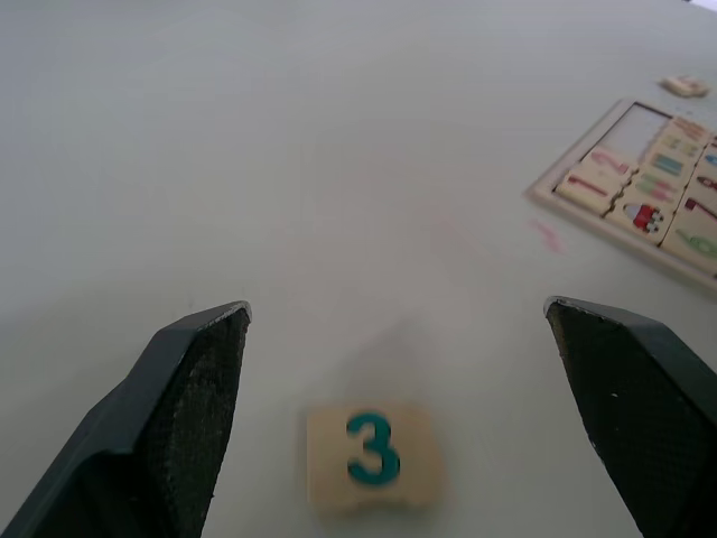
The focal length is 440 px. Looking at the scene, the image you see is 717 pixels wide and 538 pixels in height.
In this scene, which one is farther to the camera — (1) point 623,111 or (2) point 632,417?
(1) point 623,111

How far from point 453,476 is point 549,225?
0.14m

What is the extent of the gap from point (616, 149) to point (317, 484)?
0.27m

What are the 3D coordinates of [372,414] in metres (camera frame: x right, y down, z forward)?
(0.004, 0.042, 0.126)

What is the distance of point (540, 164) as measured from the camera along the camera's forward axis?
25.0 cm

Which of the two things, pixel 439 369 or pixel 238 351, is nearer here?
pixel 238 351

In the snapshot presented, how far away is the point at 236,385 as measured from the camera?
3.64 inches

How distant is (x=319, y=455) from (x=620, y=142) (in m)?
0.28

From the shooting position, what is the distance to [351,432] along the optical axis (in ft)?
0.40

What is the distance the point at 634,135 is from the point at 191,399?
331 millimetres

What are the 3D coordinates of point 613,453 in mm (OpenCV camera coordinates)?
(45, 33, 77)

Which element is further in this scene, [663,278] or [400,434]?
[663,278]

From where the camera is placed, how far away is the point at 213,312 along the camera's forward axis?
0.294 feet

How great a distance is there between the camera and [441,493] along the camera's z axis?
11.9cm

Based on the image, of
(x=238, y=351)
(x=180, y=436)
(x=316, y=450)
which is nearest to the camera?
(x=180, y=436)

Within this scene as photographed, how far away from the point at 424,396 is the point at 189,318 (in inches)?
3.27

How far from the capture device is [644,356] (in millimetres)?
68

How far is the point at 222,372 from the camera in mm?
82

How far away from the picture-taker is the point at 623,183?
0.796ft

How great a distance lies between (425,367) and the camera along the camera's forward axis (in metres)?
0.14

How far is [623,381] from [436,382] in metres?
0.07

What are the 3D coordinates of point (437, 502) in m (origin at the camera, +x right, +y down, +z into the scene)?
(0.021, 0.063, 0.118)

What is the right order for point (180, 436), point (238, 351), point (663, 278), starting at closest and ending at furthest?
point (180, 436) → point (238, 351) → point (663, 278)
